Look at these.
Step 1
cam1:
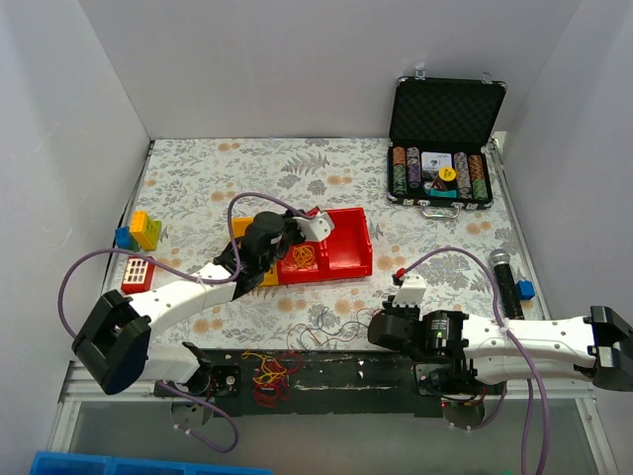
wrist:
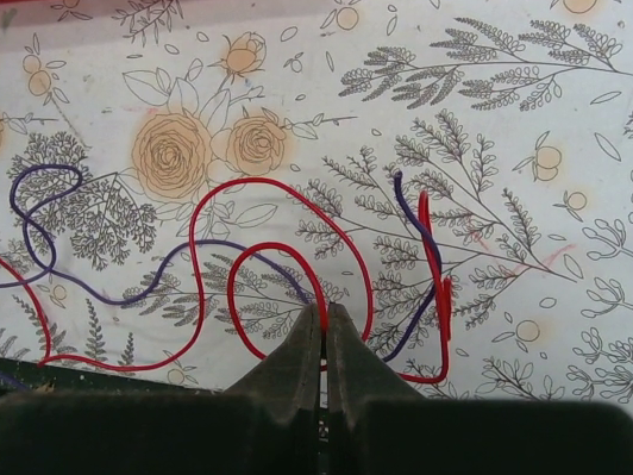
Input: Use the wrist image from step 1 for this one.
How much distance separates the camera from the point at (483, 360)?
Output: ~19.0 centimetres
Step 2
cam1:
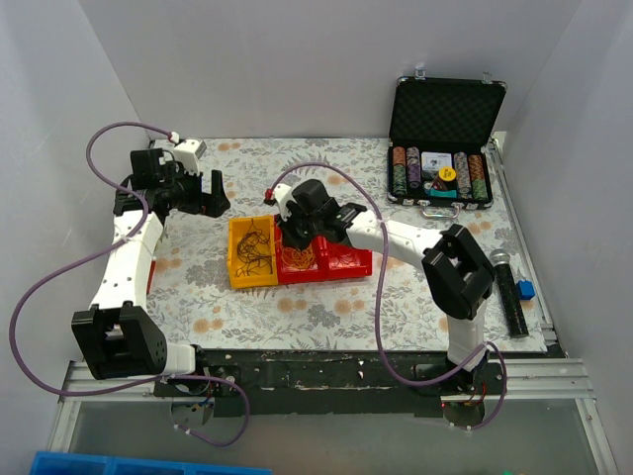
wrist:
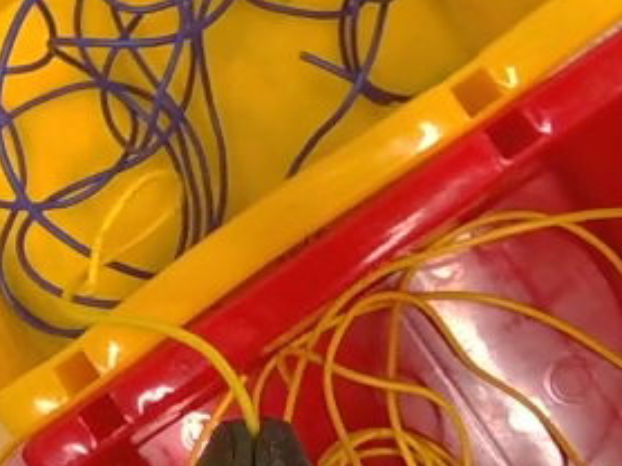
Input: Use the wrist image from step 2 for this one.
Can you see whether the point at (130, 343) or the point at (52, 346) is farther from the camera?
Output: The point at (52, 346)
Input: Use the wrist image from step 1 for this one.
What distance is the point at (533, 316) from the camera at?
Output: ~18.5 centimetres
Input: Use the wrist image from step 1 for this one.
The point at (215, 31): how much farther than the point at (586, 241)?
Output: ~3.0 centimetres
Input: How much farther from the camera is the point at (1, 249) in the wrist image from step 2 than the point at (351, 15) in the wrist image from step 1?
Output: 3.7 centimetres
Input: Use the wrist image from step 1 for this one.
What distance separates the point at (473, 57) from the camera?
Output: ~18.6 centimetres
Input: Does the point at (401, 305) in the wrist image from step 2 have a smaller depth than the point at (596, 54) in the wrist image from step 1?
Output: No
